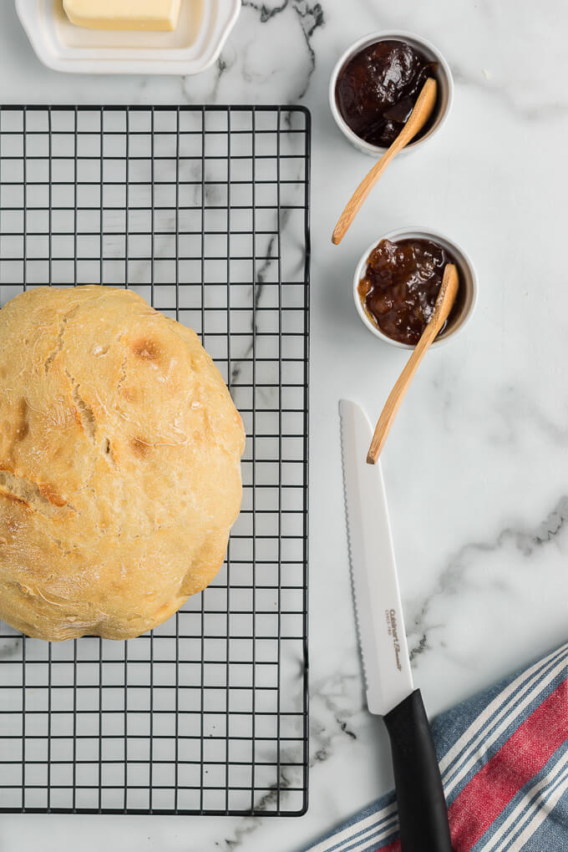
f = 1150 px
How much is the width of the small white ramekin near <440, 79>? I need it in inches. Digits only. 3.1
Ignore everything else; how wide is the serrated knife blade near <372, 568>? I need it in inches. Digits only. 1.1
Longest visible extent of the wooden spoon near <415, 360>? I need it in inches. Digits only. 5.2
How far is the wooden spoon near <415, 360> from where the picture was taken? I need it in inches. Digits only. 27.8
